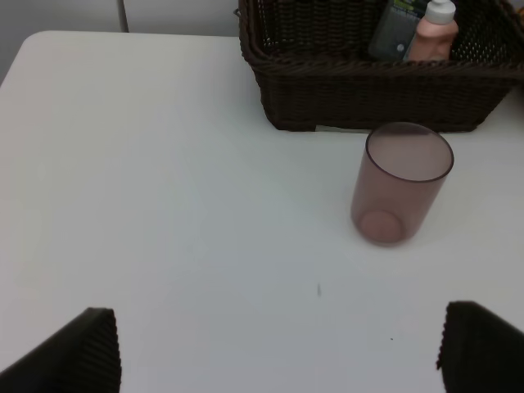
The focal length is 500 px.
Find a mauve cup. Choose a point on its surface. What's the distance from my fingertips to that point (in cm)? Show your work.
Where the fingertips would meet: pixel (280, 320), depth ≈ 12.4 cm
Mauve cup: pixel (400, 184), depth ≈ 37.8 cm
Forward = object depth - fingertip depth = 37.8 - 12.4 = 25.4 cm
Right of the fingertips ≈ 9.8 cm
Down from the fingertips ≈ -4.2 cm
Straight-line distance = √(forward² + right² + down²) = √(25.4² + 9.8² + (-4.2)²) = 27.5 cm
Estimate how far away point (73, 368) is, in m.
0.098
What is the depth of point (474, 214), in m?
0.475
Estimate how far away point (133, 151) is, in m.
0.507
